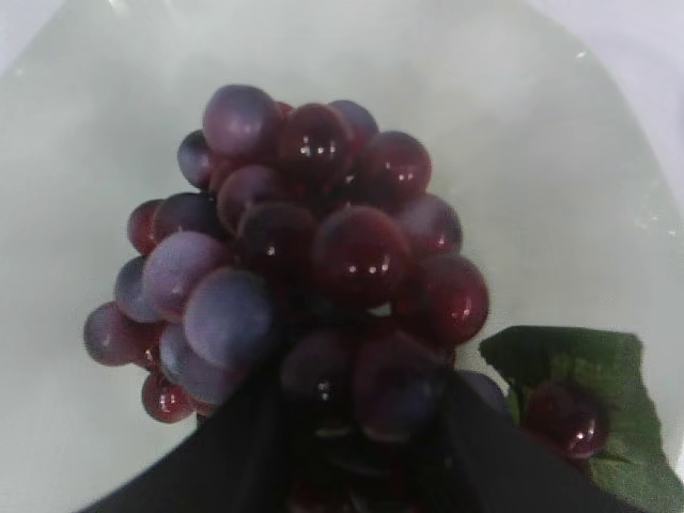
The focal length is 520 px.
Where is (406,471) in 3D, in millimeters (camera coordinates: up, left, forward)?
(-42, -11, 95)

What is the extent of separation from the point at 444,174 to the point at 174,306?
115mm

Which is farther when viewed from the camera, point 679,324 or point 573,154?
point 679,324

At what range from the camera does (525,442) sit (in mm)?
79

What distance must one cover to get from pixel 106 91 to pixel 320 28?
6.7 cm

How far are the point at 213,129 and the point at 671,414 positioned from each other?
20.3 cm

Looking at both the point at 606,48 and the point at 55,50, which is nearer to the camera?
the point at 55,50

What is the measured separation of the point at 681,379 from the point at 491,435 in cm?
17.1

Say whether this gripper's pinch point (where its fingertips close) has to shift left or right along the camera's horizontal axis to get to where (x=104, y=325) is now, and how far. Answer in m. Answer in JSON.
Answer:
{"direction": "left", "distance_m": 0.063}

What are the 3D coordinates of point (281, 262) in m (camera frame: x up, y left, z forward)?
(-0.005, 0.012, 0.103)

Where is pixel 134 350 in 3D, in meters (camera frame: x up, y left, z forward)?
(-0.028, 0.053, 0.135)

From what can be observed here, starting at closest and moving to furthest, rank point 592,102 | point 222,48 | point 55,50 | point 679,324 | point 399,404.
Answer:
point 399,404 < point 55,50 < point 222,48 < point 592,102 < point 679,324

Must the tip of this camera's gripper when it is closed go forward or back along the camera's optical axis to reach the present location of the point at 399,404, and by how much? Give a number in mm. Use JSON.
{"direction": "back", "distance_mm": 36}

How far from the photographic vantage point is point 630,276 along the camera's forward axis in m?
0.209

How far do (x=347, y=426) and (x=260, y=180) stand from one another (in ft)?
0.176

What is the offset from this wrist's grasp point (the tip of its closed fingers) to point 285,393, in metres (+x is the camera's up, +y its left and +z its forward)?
(0.005, 0.012, -0.028)

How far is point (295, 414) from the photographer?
0.092 m

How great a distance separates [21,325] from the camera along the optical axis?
0.145m

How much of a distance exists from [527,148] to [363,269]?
0.378 ft

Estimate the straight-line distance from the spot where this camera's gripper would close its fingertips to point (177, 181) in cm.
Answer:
9.2

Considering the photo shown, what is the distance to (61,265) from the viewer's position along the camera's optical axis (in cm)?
15.4

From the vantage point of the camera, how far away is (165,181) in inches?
6.75

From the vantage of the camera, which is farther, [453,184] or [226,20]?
[453,184]

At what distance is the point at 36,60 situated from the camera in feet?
0.445

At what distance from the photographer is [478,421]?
0.084 metres

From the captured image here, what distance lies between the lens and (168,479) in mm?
68

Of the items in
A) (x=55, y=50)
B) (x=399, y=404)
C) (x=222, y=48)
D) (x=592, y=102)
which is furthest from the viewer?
(x=592, y=102)
